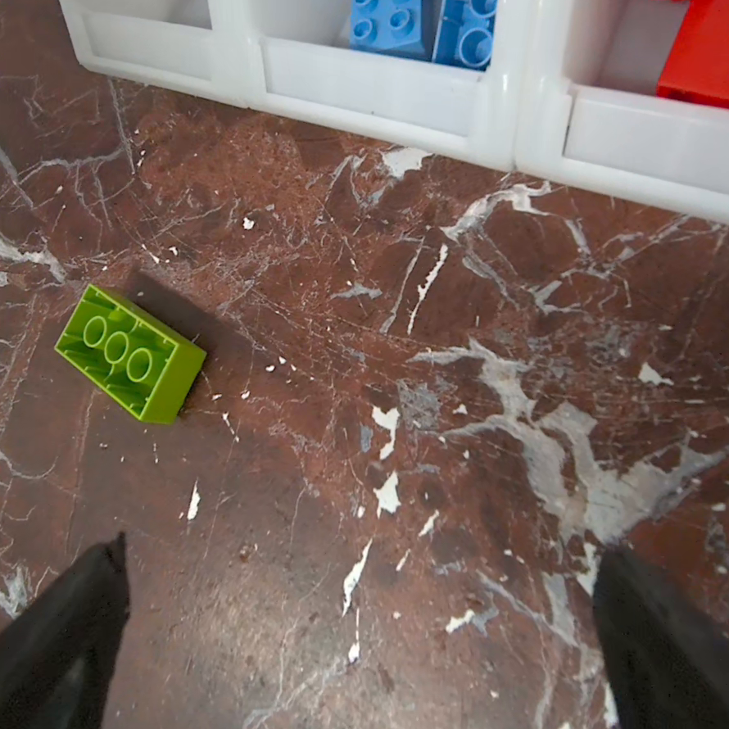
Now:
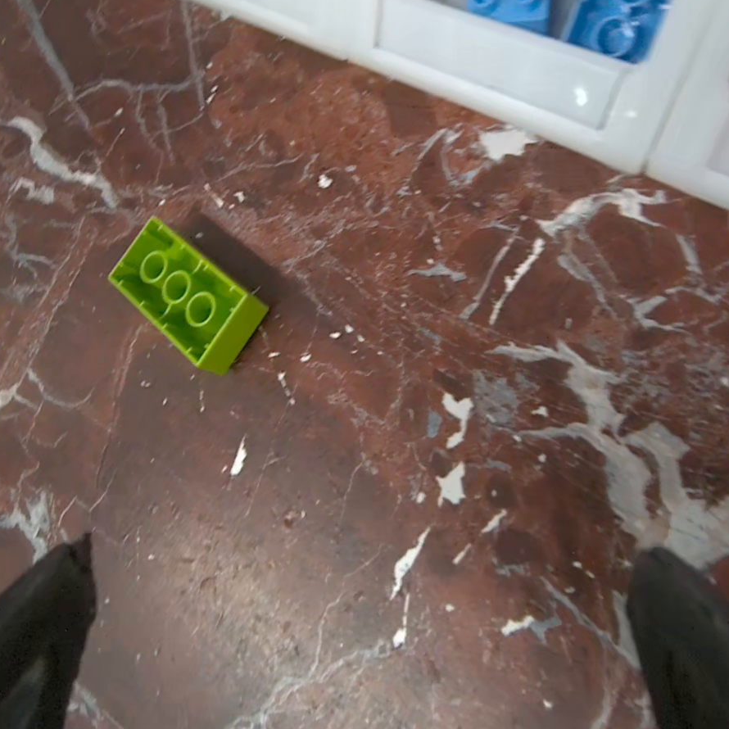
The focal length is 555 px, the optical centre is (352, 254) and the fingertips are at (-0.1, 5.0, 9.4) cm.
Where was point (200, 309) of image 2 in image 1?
[139, 365]
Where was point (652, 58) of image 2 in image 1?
[493, 66]
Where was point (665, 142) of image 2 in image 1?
[523, 140]
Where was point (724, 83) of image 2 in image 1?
[559, 78]
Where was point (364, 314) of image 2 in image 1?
[295, 343]
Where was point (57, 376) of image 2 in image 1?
[23, 451]
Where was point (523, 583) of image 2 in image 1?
[461, 579]
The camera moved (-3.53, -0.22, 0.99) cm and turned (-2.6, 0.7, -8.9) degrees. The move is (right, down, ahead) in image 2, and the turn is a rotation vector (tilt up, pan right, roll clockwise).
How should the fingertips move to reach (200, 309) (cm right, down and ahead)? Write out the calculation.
Same point in image 1: (139, 365)
Lens distortion: small
With the camera's turn undone = (139, 365) rotated by (2.6, -0.7, 8.9) degrees = (120, 305)
Shift in x = 120 - 200 = -80 px
Pixels from centre = 120 - 352 = -232 px
Depth = (focal length * move right - pixels from centre * move ahead) / shift = (555 * (-3.53) - (-232) * 0.99) / (-80) = (-1959.15 - (-229.68)) / (-80) = -1729.47 / (-80) = 21.6 cm
Right of the camera = (x - centre x) * depth / focal length = (200 - 352) * 21.6 / 555 = -5.9 cm
Down from the camera = (y - centre y) * depth / focal length = (309 - 254) * 21.6 / 555 = 2.1 cm
Offset = (right, down, depth) - fingertips = (-5.9, 2.1, 21.6) - (-0.1, 5.0, 9.4) = (-5.8, -2.9, 12.2) cm
Between the fingers? no
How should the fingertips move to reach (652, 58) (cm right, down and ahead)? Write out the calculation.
Same point in image 1: (493, 66)
Lens distortion: small
With the camera's turn undone = (493, 66) rotated by (2.6, -0.7, 8.9) degrees = (518, 62)
Shift in x = 518 - 652 = -134 px
Pixels from centre = 518 - 352 = 166 px
Depth = (focal length * move right - pixels from centre * move ahead) / shift = (555 * (-3.53) - 166 * 0.99) / (-134) = (-1959.15 - 164.34) / (-134) = -2123.49 / (-134) = 15.8 cm
Right of the camera ≈ 8.6 cm
Down from the camera ≈ -5.3 cm
Offset = (right, down, depth) - fingertips = (8.6, -5.3, 15.8) - (-0.1, 5.0, 9.4) = (8.7, -10.3, 6.4) cm
Between the fingers? no
